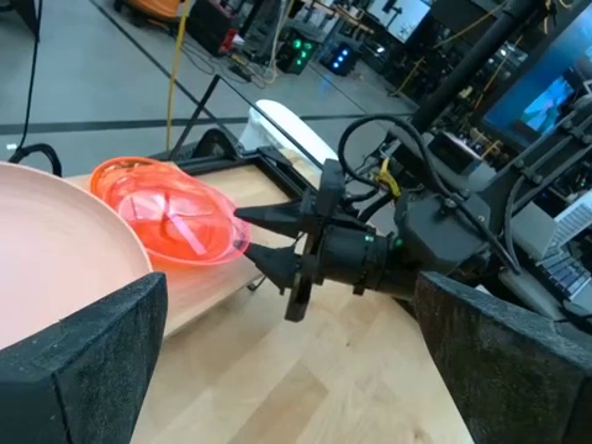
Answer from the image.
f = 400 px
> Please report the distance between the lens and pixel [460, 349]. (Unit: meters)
It's 0.091 m away.
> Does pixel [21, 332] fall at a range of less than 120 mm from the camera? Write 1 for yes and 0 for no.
0
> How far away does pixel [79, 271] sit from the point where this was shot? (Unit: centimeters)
Roughly 28.8 cm.
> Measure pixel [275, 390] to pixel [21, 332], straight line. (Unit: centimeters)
It's about 25.6 cm.
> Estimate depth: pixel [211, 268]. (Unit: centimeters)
Around 42.0 cm.
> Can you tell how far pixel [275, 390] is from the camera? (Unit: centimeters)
Its depth is about 41.2 cm.
